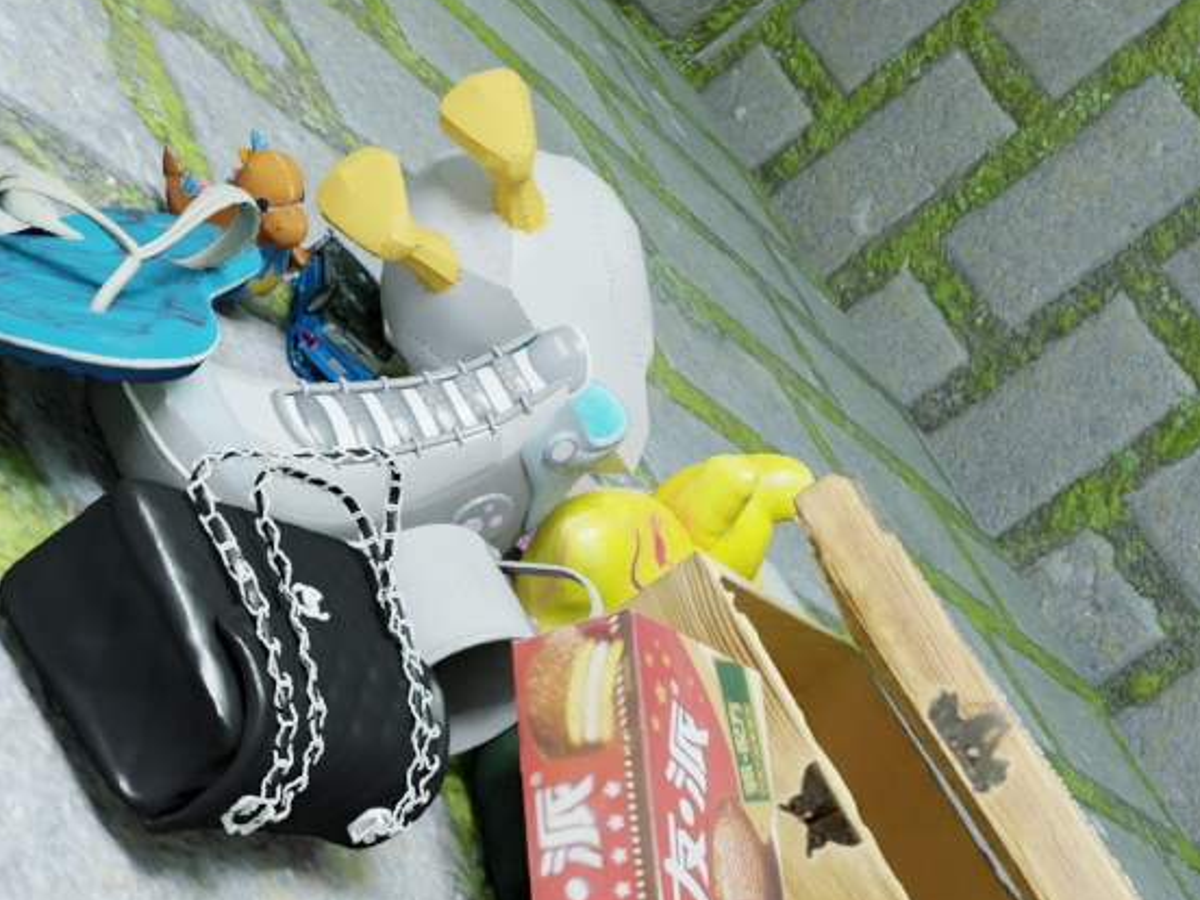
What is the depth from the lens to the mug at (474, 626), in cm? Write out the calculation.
Edge pixels: (436, 523), (507, 729)
Physical size parallel to the image plane ≈ 9.4 cm
Apparent size = √((507 - 436)² + (729 - 523)²) = 218 px
Focal length ≈ 1990 px
Distance = focal length × physical size / apparent size = 1990 × 9.4 / 218 = 85.8 cm
